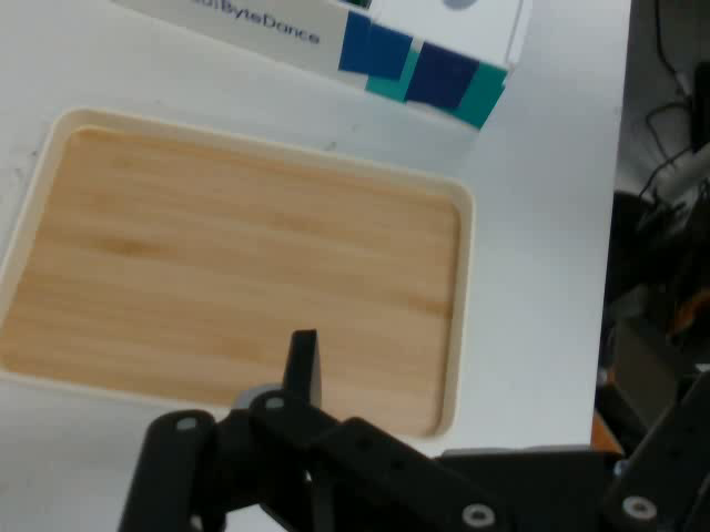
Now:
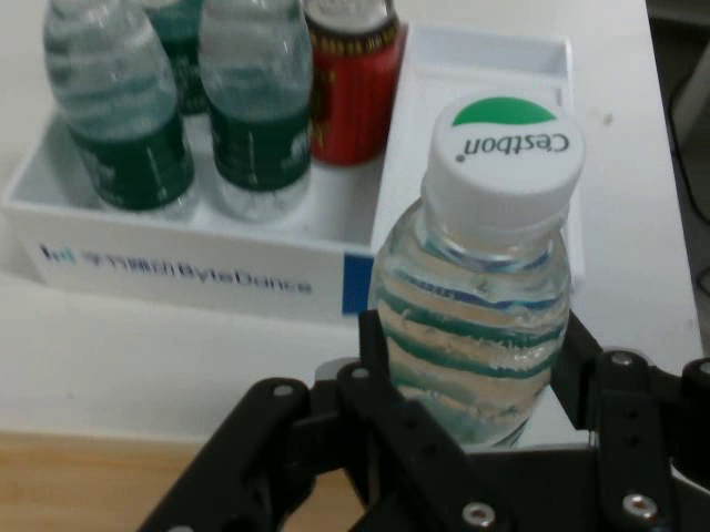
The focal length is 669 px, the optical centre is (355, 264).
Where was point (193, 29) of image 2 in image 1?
out of view
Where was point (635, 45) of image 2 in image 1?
out of view
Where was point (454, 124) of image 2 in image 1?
out of view
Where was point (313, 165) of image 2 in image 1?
out of view
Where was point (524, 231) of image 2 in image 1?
out of view
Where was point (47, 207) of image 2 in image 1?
out of view
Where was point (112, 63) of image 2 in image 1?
out of view
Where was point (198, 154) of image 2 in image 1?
out of view
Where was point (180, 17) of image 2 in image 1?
out of view
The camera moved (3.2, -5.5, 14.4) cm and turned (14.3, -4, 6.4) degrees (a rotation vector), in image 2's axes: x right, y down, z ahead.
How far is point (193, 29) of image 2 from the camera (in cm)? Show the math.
Same point in image 1: out of view, so can't triangulate
Estimated depth ≈ 39.6 cm
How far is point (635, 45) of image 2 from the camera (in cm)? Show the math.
Same point in image 1: out of view, so can't triangulate
Estimated depth ≈ 56.5 cm
